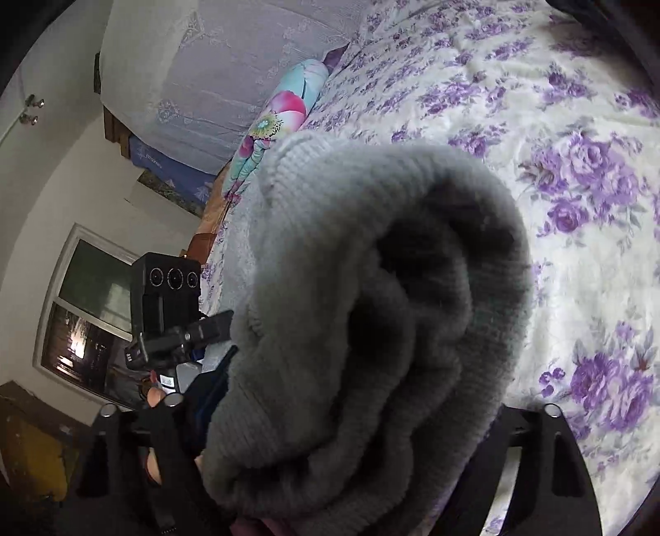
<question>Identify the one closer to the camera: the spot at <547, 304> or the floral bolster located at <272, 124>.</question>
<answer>spot at <547, 304></answer>
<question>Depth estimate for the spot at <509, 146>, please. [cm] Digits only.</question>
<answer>10.7</answer>
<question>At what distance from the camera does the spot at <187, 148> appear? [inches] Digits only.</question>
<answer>40.8</answer>
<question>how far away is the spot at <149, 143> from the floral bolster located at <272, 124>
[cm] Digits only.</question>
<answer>105.1</answer>
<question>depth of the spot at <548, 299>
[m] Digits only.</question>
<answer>0.074</answer>
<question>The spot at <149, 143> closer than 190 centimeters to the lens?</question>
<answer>yes</answer>
